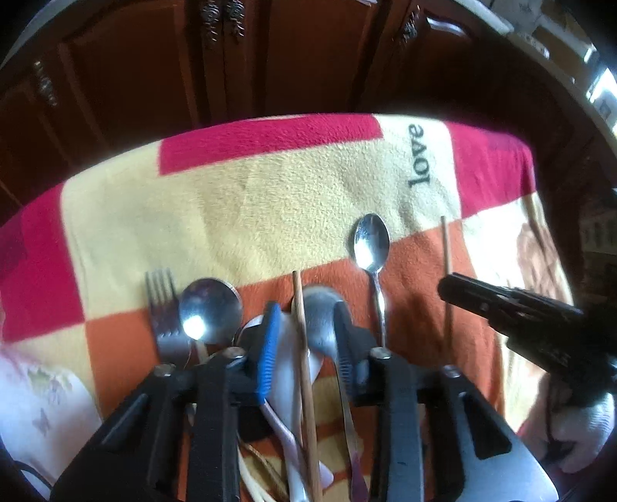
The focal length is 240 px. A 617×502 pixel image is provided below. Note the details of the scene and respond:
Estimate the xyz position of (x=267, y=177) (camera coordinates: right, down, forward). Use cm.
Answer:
(-2.4, -4.9, 14.9)

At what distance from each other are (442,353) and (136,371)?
227 millimetres

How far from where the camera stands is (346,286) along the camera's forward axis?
0.16 meters

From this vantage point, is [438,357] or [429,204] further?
[429,204]

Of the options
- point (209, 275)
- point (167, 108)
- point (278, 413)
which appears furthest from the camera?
point (167, 108)

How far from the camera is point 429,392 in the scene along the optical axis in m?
0.07

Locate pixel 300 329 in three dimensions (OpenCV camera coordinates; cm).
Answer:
(-0.2, 4.7, 14.1)

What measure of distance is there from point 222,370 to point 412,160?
19.5 centimetres

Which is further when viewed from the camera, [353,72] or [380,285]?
[353,72]

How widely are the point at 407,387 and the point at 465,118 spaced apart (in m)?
0.95

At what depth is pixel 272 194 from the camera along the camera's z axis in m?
0.15

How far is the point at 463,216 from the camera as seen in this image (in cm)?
19.4

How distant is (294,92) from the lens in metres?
0.49

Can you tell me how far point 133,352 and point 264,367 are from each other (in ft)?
0.39

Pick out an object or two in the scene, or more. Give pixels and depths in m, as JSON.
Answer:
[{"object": "white ladle spoon", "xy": [287, 355], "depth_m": 0.135}, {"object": "grey spoon", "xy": [320, 321], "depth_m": 0.149}]

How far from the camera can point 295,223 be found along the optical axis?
161 millimetres

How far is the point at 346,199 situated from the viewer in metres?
0.17

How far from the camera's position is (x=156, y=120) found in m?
0.42
